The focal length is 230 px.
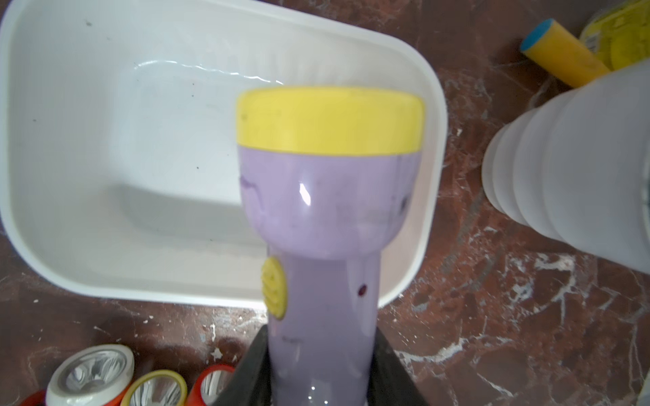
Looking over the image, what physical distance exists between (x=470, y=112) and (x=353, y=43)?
146 mm

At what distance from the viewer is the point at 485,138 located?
0.726ft

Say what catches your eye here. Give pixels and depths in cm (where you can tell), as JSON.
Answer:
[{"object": "yellow cylinder", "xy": [563, 52], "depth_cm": 19.5}, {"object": "lilac flashlight", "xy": [327, 196]}]

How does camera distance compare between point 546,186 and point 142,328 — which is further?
point 142,328

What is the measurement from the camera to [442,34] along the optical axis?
0.204 m

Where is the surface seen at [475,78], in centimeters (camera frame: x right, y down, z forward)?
(14.8, -10.9, 21.3)

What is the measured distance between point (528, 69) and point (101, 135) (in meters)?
0.376

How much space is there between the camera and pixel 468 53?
8.22 inches

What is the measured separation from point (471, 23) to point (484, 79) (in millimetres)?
46

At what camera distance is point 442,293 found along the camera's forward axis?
0.236 meters

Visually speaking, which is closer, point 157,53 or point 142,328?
point 157,53

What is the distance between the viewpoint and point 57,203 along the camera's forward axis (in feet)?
0.463

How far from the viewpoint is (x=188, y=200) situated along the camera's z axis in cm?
19.1

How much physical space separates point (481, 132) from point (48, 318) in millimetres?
414

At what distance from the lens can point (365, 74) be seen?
0.162m

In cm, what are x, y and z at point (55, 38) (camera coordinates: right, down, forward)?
(-14.6, -8.6, 12.7)

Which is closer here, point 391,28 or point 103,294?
point 103,294

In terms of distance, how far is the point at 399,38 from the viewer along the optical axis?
7.85 inches
